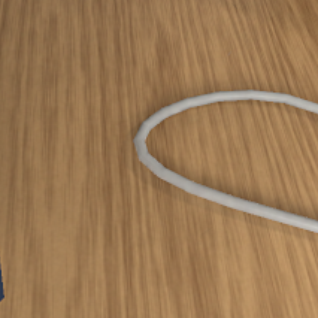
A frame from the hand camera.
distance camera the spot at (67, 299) I'd estimate 13.0 cm.
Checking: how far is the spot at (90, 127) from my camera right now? Looks like 15.9 cm.
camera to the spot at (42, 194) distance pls The camera is 14.6 cm from the spot at (42, 194).
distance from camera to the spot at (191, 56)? Estimated at 17.7 cm.
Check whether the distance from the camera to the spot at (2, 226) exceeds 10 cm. yep
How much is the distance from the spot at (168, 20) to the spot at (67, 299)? About 11.2 cm apart.
